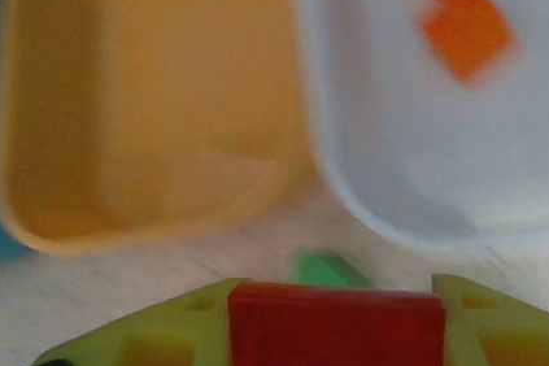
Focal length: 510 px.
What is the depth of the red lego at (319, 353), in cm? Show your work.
True size ≈ 2.7 cm
Edge pixels: (231, 353), (443, 353)
Size in pixels = 443 - 231 = 212 px
Distance = focal length · true size / size in pixels = 510 · 2.7 / 212 = 6.5 cm
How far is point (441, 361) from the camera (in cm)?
6.3
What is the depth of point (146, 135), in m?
0.29
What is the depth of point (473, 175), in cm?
23.7
